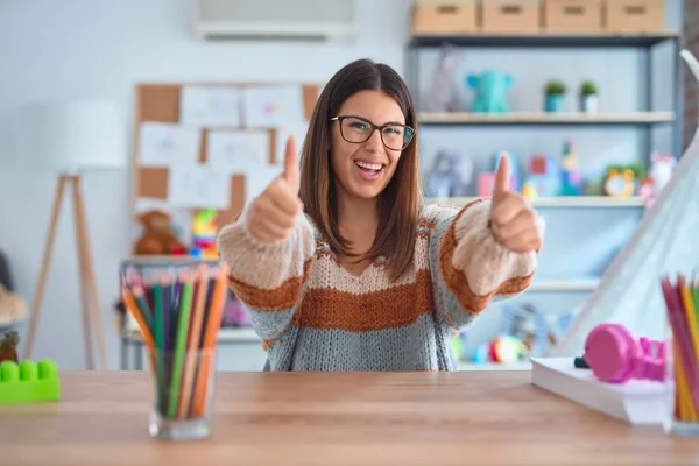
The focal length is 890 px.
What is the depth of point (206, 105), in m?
4.258
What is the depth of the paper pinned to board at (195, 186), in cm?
425.8
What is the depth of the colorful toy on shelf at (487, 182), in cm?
410.9
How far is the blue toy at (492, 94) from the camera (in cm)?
403.1
